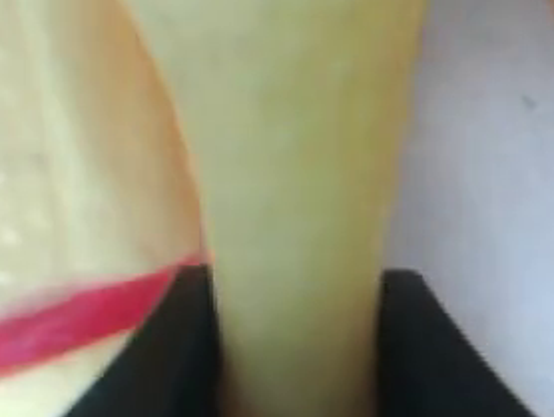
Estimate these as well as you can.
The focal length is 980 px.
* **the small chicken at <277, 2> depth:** 8.9cm
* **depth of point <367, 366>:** 9.8cm
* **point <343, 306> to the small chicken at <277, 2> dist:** 3.4cm
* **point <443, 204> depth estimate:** 16.2cm
